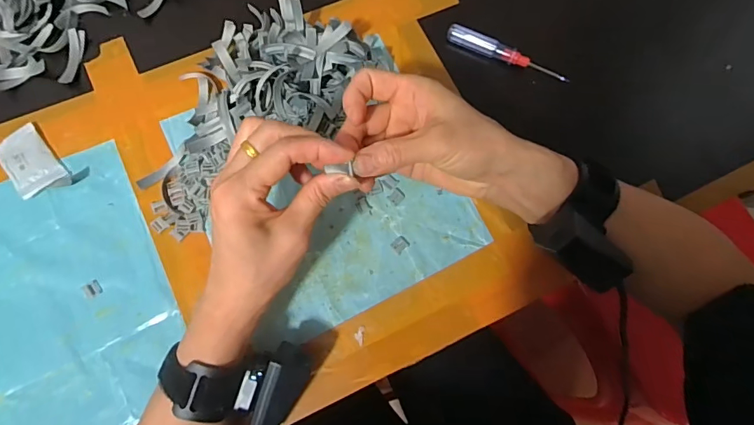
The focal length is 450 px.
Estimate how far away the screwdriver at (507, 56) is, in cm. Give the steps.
Opposite edges: (446, 32), (568, 80)
Actual size across the line of sight ~ 12.5 cm
Size in pixels = sqrt((568 - 446)**2 + (80 - 32)**2) = 131 px
Distance from the camera = focal length * actual size / size in pixels = 450 * 12.5 / 131 = 42.9 cm
